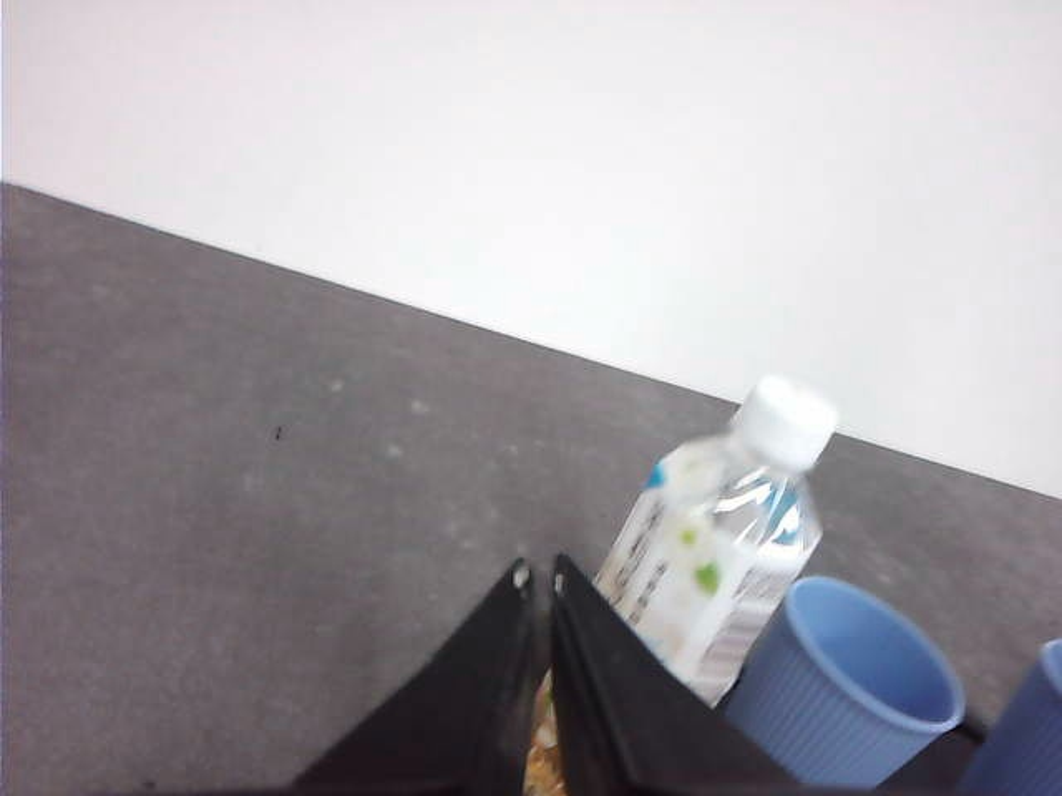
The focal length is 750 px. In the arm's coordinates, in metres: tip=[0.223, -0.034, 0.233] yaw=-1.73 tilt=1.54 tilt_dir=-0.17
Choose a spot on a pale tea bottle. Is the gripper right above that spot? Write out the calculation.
Pale tea bottle: at (717, 531)
Where the gripper would land: below the picture
Gap right in the picture ≈ 0.076 m
Gap up in the picture ≈ 0.115 m
Picture right, in the arm's axes = (cos(yaw), sin(yaw)) = (cos(-1.73), sin(-1.73)) = (-0.159, -0.987)
Picture up, in the arm's axes = (-sin(yaw), cos(yaw)) = (0.987, -0.159)
Move = gap right × picture right + gap up × picture up = 0.076 × (-0.159, -0.987) + 0.115 × (0.987, -0.159) = (0.101, -0.093) m
Goal = tip + move = (0.223, -0.034) + (0.101, -0.093) = (0.324, -0.127) m
Distance to move = √(0.101² + (-0.093)²) = 0.137 m
Lined up (within 0.02 m)? 0.137 ≥ 0.02, so no
